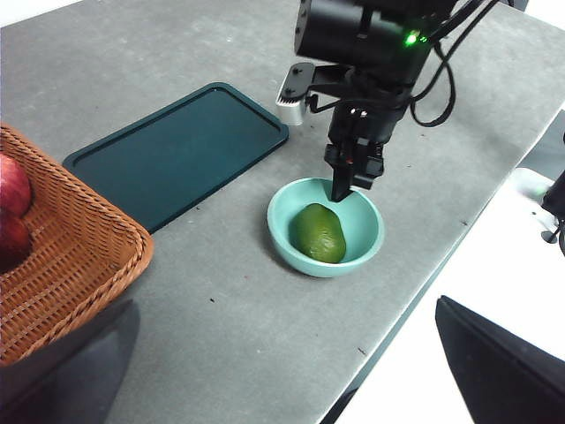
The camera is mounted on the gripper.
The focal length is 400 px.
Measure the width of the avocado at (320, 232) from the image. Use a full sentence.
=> To grasp the avocado at (320, 232), the gripper must open about 2.0in.
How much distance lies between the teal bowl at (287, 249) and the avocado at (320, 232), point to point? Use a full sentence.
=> The avocado at (320, 232) lies at a distance from the teal bowl at (287, 249) of about 1.6in.
